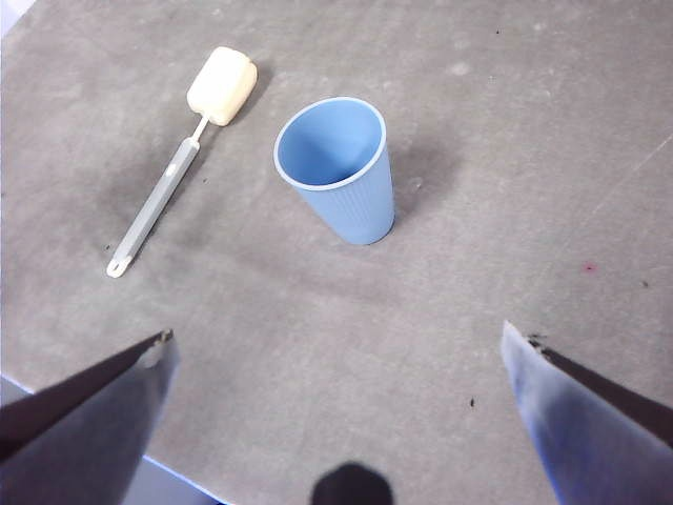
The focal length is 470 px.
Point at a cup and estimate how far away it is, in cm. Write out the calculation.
Position in the image: (330, 152)
Edges: (324, 99), (341, 236)
Apparent size = √((341 - 324)² + (236 - 99)²) = 138 px
Physical size ≈ 10.9 cm
Distance = focal length × physical size / apparent size = 470 × 10.9 / 138 = 37.1 cm
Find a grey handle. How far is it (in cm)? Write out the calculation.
Position in the image: (187, 149)
Edges: (110, 276), (194, 140)
Apparent size = √((194 - 110)² + (276 - 140)²) = 160 px
Physical size ≈ 16.4 cm
Distance = focal length × physical size / apparent size = 470 × 16.4 / 160 = 48.2 cm
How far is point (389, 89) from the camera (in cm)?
48.7
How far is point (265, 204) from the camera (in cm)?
46.3
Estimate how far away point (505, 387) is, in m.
0.329
